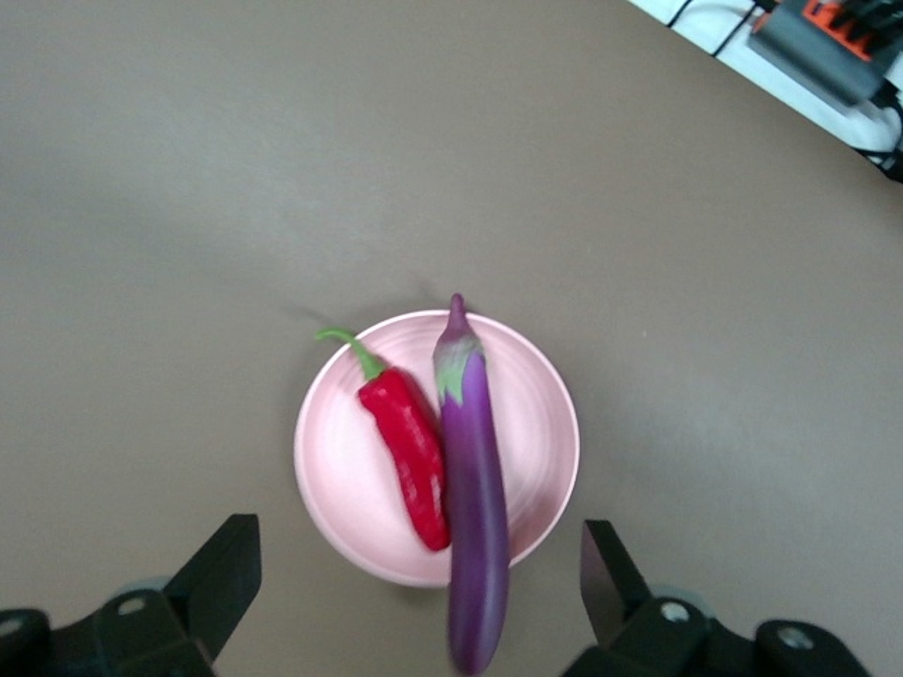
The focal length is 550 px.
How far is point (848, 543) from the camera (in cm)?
43.3
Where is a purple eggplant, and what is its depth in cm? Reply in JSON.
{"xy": [474, 492], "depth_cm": 34.8}
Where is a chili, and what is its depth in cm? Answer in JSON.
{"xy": [390, 394], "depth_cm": 36.3}
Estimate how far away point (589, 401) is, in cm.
41.2
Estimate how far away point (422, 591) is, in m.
0.419
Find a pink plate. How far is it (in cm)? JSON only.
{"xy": [343, 461], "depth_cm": 39.8}
